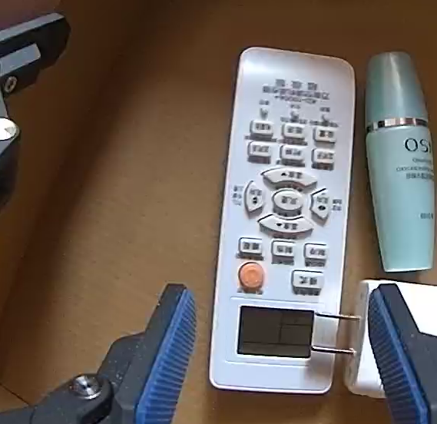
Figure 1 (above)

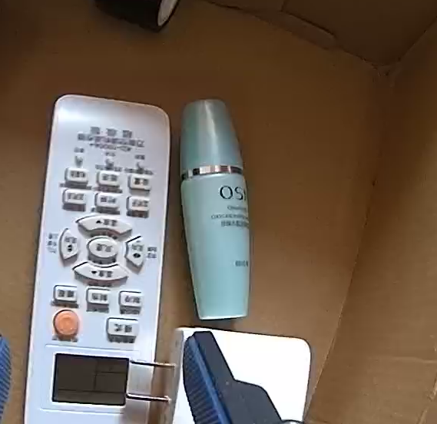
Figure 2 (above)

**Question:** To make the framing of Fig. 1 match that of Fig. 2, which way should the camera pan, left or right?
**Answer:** right

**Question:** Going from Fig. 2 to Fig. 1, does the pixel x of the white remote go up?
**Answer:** yes

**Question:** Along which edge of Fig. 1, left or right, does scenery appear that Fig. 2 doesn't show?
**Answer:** left

